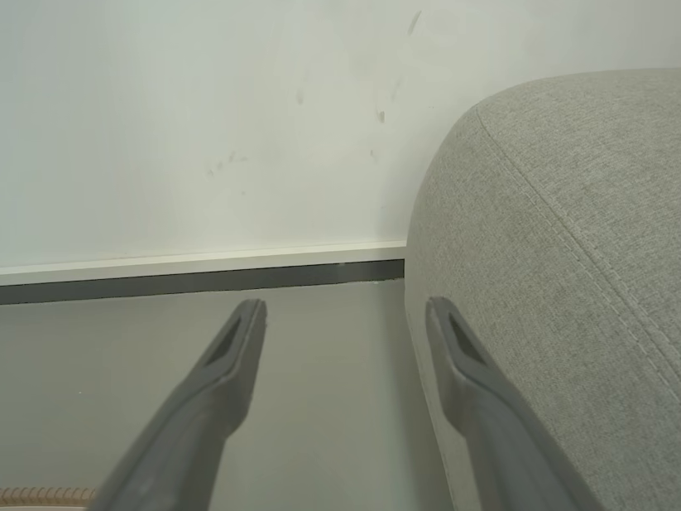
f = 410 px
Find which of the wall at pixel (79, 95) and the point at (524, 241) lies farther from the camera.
The wall at pixel (79, 95).
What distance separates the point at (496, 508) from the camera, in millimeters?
Around 61 mm.
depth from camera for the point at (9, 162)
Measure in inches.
Around 19.7 in.
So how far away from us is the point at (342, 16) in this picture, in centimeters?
Around 41.4 cm.
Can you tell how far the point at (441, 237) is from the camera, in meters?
Around 0.300 m.
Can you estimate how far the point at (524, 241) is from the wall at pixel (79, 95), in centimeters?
Around 47.3 cm.
